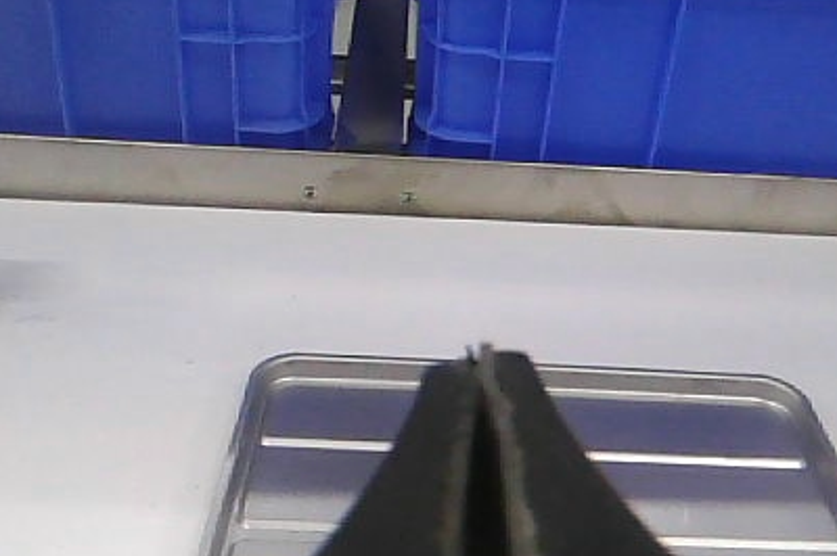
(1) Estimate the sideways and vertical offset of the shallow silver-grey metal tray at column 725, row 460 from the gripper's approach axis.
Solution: right 4.0 inches and down 7.5 inches
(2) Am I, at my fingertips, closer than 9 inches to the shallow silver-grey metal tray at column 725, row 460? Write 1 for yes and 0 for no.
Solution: 0
